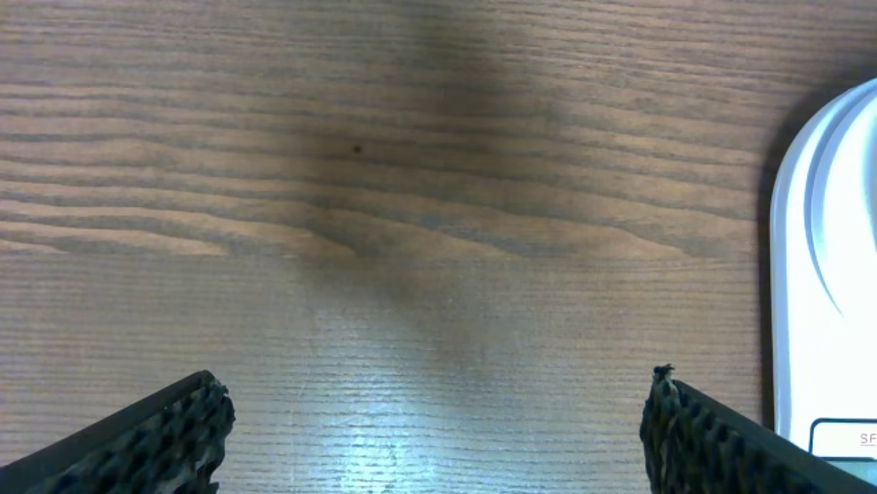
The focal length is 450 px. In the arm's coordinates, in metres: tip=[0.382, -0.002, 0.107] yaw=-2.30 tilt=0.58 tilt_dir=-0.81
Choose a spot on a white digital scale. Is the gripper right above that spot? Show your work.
White digital scale: pixel (824, 206)
Going straight down, the gripper lands at: (425, 348)
Error right in the picture ~ 0.172 m
Error up in the picture ~ 0.065 m
Picture right, in the arm's axes = (cos(yaw), sin(yaw)) = (cos(-2.30), sin(-2.30)) = (-0.666, -0.746)
Picture up, in the arm's axes = (-sin(yaw), cos(yaw)) = (0.746, -0.666)
Move = error right * picture right + error up * picture up = 0.172 * (-0.666, -0.746) + 0.065 * (0.746, -0.666) = (-0.066, -0.172) m
Goal = tip + move = (0.382, -0.002) + (-0.066, -0.172) = (0.316, -0.174) m
Length of the move = sqrt((-0.066)**2 + (-0.172)**2) = 0.184 m
Lined up (within 0.02 m)? 0.184 >= 0.02, so no
